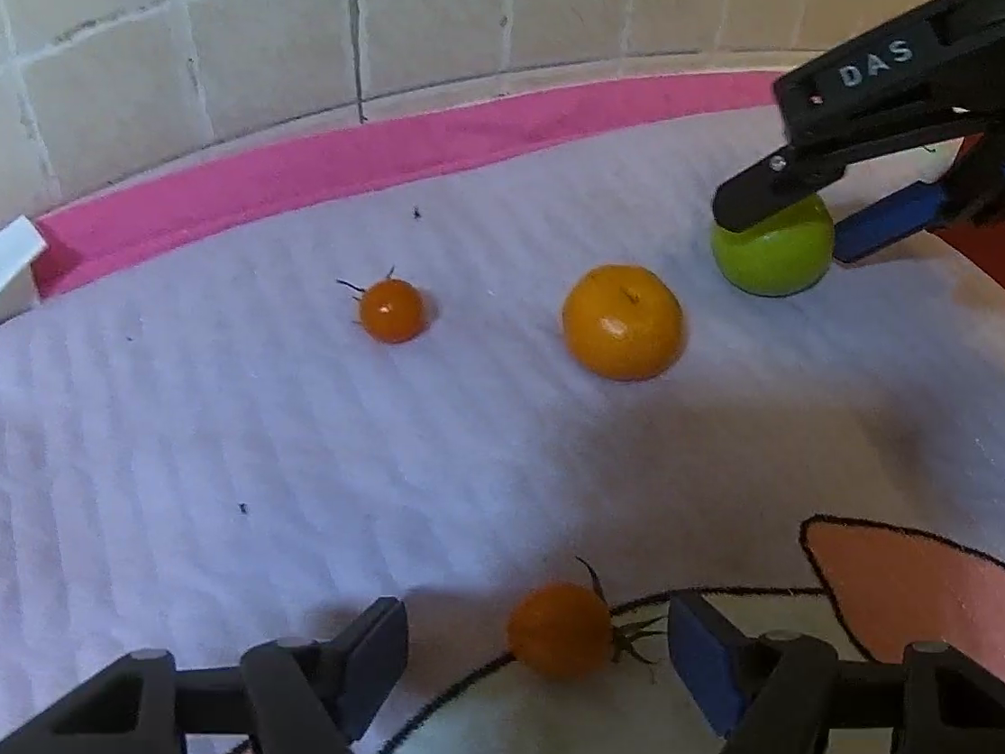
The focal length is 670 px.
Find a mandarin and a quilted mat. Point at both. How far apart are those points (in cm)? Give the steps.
Mandarin: at (624, 320), depth ≈ 20.1 cm
Quilted mat: at (171, 447), depth ≈ 17.9 cm
Difference across the image ≈ 14.2 cm
Depth difference = 20.1 - 17.9 = 2.2 cm
Straight-line distance = √(difference across the image² + depth difference²) = √(14.2² + 2.2²) = 14.4 cm
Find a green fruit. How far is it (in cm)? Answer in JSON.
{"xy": [772, 258], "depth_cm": 23.2}
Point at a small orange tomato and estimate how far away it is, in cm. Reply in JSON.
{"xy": [558, 629], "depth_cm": 14.5}
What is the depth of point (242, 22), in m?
0.212
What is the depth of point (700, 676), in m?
0.114
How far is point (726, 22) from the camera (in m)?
0.338
